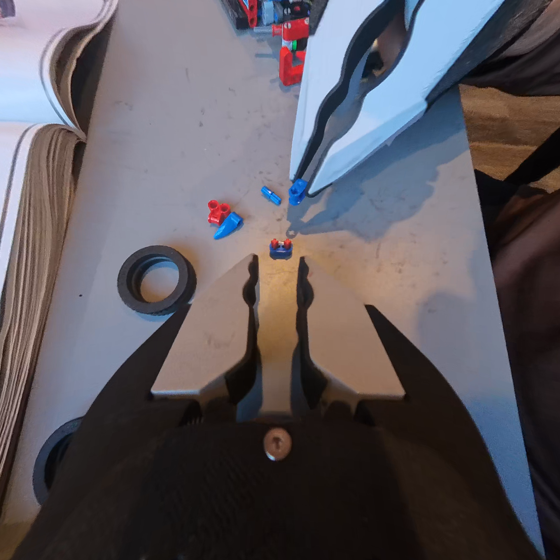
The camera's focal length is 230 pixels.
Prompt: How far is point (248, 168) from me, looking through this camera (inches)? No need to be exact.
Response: Approx. 7 inches.

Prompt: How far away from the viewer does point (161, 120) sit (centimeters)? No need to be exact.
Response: Approx. 19 centimeters.

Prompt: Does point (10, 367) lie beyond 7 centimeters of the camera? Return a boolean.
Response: True

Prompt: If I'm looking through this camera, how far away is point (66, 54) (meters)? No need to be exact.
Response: Approx. 0.17 meters.

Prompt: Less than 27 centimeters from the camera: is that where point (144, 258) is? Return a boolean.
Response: True

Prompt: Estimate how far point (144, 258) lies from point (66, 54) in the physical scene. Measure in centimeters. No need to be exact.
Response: Approx. 17 centimeters.

